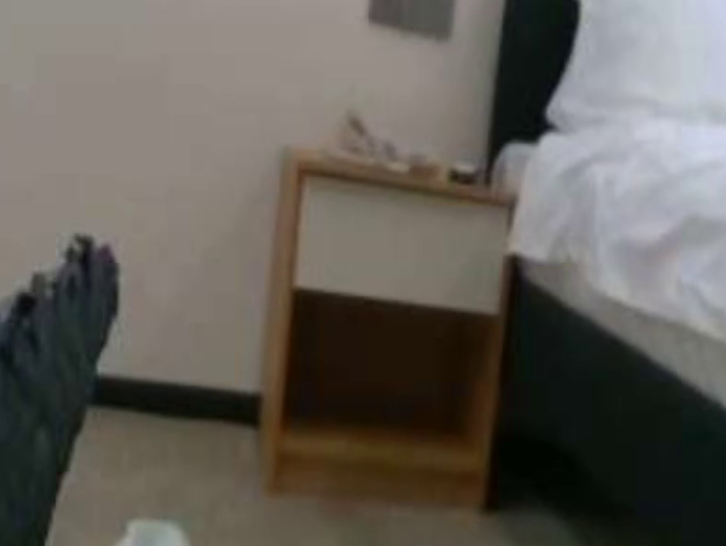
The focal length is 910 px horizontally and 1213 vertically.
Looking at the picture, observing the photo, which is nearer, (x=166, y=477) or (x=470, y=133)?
(x=166, y=477)

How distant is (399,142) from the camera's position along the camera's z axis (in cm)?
166.3

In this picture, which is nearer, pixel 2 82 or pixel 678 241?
pixel 678 241

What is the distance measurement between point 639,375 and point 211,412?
96.3 cm

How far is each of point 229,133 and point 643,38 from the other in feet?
2.63

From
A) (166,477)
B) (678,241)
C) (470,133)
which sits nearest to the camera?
(678,241)

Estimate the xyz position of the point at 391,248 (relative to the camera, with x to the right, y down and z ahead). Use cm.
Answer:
(5.1, -3.2, 155.2)

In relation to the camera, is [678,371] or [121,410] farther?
[121,410]

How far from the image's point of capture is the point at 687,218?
3.402ft

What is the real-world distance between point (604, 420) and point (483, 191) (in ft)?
1.36

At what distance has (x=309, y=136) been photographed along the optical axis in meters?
1.83

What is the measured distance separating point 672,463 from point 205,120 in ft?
3.48

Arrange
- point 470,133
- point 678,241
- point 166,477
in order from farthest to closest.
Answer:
point 470,133, point 166,477, point 678,241

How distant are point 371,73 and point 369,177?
35.2cm

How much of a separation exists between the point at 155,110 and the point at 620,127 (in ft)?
2.91

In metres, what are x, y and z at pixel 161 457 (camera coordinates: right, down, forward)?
(-0.357, 0.246, 1.638)

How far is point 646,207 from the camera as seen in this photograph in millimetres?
1129

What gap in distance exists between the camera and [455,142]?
74.16 inches

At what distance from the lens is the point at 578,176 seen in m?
1.35

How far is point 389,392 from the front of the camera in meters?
1.67

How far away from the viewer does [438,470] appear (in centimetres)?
163.2

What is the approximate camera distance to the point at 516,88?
179.1cm

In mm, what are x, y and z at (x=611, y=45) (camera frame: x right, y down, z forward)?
(463, -317, 1661)
